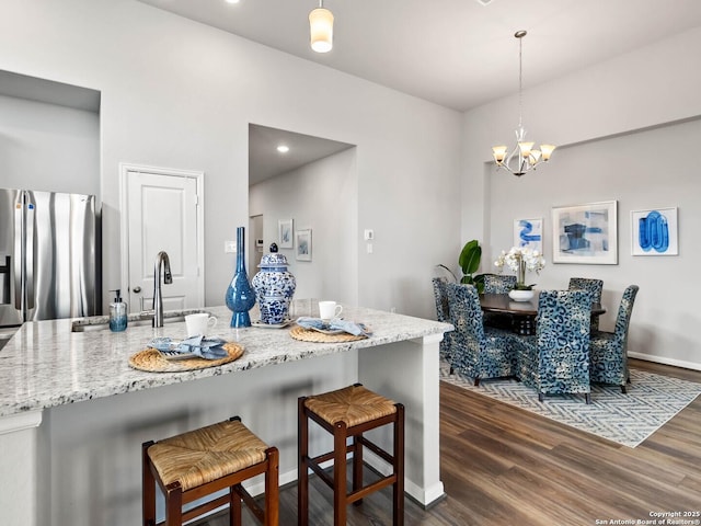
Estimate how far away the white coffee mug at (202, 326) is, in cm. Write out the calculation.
Endpoints: (184, 321), (217, 321)
Physical size ≈ 12.2 cm
Size in the image = 217 − 184 = 33 px
Focal length ≈ 390 px
Distance = focal length × physical size ÷ size in the image = 390 × 12.2 ÷ 33 = 144.2 cm
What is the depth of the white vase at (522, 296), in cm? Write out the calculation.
Endpoints: (508, 295), (533, 296)
Physical size ≈ 25.4 cm
Size in the image = √((533 − 508)² + (296 − 295)²) = 25 px
Distance = focal length × physical size ÷ size in the image = 390 × 25.4 ÷ 25 = 396.2 cm
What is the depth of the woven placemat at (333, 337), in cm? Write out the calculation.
Endpoints: (290, 329), (364, 339)
Physical size ≈ 30.4 cm
Size in the image = √((364 − 290)² + (339 − 329)²) = 75 px
Distance = focal length × physical size ÷ size in the image = 390 × 30.4 ÷ 75 = 158.1 cm
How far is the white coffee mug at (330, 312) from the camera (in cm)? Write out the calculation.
Endpoints: (318, 309), (342, 309)
Physical size ≈ 11.1 cm
Size in the image = 342 − 318 = 24 px
Distance = focal length × physical size ÷ size in the image = 390 × 11.1 ÷ 24 = 180.4 cm
